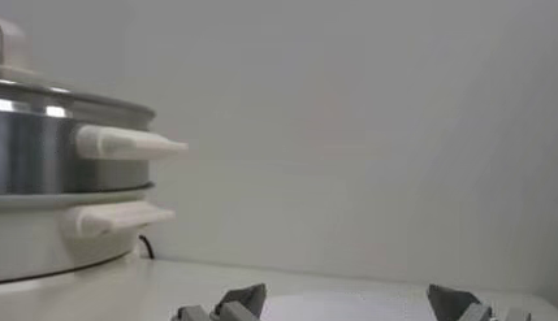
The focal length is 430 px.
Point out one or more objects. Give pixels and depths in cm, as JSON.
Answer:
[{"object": "handle", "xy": [11, 46], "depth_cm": 38.7}]

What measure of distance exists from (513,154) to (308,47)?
36.0 centimetres

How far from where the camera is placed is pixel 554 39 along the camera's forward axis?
61.1cm

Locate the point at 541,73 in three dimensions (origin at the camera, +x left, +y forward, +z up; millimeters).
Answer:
(-401, 616, 134)

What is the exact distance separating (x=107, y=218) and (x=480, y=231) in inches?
21.68

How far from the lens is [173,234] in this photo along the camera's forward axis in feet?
2.379

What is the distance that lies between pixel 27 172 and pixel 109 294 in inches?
4.87

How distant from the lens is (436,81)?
0.644 meters

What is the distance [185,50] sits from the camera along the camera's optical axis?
0.724 metres

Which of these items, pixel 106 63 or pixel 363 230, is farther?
pixel 106 63

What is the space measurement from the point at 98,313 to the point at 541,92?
650 mm

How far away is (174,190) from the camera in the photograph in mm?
725

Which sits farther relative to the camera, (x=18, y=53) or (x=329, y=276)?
(x=329, y=276)

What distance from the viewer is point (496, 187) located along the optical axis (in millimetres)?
633

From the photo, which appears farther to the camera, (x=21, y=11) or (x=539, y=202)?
(x=21, y=11)

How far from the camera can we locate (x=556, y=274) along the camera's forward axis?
0.620 m

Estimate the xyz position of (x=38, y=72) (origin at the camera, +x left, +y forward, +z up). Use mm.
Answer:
(400, 777, 146)

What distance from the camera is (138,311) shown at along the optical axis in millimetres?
426
